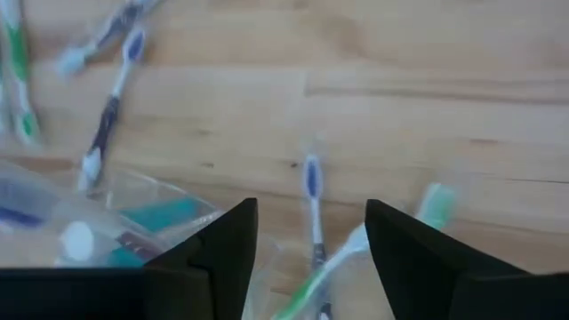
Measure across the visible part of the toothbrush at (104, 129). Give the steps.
True span ≈ 16.3 cm
Opposite edges: (83, 191), (140, 27)
Span in the image = √((140 - 83)² + (191 - 27)²) = 174 px
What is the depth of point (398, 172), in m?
0.196
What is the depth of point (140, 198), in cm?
26.2
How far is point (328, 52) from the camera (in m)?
0.207
